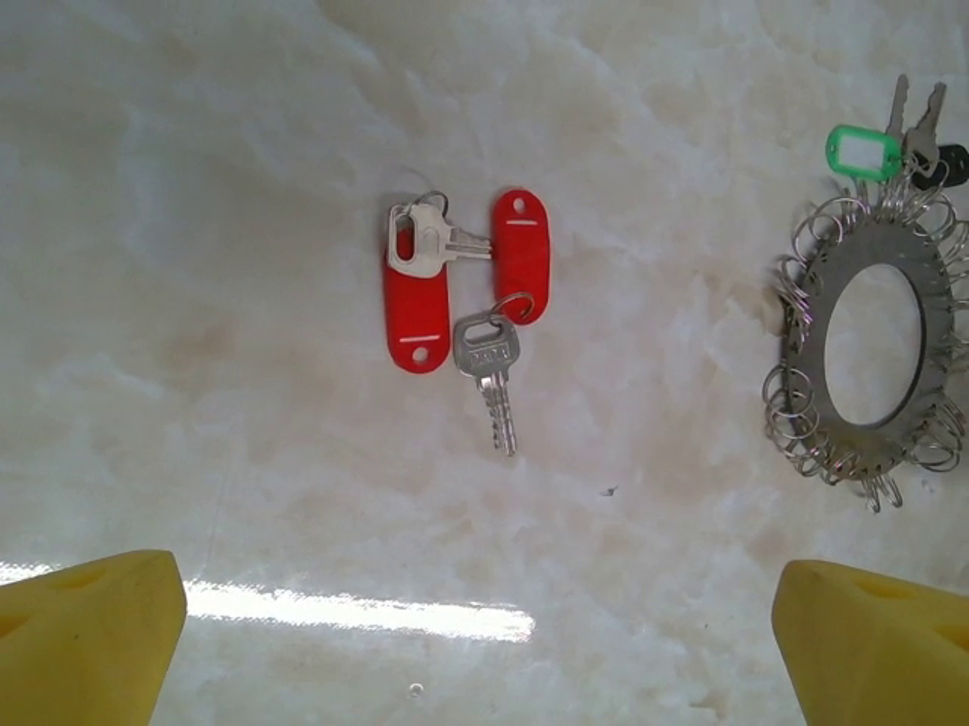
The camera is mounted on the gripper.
1. If this photo were mirrored left-to-right, would the green tag at (859, 152) appear on the left or right of the red-headed key at (520, 220)?
left
2. If the image were mirrored left-to-right, which side would the green tag at (859, 152) be on relative to the red-headed key at (520, 220), right or left?
left
